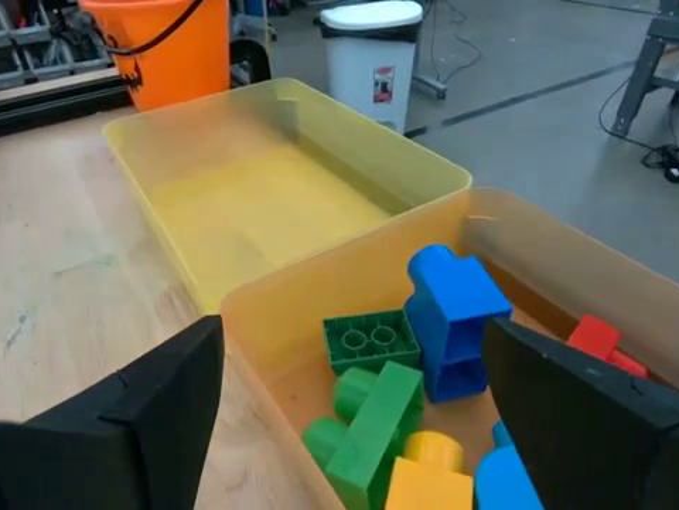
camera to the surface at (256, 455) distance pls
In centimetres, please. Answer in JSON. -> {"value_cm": 22.3}
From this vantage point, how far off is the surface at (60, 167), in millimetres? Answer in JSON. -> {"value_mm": 456}
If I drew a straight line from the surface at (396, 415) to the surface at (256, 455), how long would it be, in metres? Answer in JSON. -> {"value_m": 0.075}
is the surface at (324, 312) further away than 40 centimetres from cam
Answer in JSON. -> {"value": false}
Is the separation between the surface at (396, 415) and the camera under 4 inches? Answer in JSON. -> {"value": false}
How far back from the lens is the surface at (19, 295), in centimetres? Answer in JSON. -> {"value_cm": 31.1}
